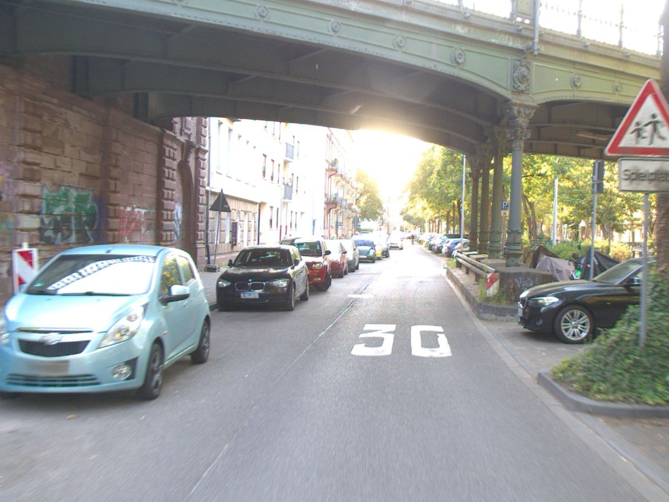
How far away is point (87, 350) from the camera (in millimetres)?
7203

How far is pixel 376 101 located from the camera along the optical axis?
2381 cm

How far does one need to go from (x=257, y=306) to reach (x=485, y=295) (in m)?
5.05

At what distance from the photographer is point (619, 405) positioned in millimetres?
6793

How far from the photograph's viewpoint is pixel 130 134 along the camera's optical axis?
21.0 m

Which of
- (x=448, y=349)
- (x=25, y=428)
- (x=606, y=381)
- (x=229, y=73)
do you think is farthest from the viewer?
(x=229, y=73)

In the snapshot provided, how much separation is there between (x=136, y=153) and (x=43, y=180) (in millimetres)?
5491

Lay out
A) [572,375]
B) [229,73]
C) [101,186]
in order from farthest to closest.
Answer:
[101,186] > [229,73] > [572,375]

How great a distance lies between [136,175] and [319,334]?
10.4 metres

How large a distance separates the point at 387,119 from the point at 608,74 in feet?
23.6

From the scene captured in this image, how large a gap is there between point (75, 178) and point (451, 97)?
10.1 m

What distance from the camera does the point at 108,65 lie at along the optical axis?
1970cm

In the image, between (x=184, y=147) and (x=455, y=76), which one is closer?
(x=455, y=76)

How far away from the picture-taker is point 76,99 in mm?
17546

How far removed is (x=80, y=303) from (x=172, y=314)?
111cm

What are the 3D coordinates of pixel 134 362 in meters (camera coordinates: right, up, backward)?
(-1.94, -1.03, -7.51)

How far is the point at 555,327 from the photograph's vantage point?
40.6 feet

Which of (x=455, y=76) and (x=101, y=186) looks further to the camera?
(x=101, y=186)

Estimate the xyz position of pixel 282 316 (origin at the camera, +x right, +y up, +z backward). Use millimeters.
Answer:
(-1112, -1353, -16430)

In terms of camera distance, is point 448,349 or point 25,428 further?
point 448,349

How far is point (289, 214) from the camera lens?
56.0 meters

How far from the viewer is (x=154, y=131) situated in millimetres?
22599

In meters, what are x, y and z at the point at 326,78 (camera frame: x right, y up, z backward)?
(-0.20, 4.13, -19.02)
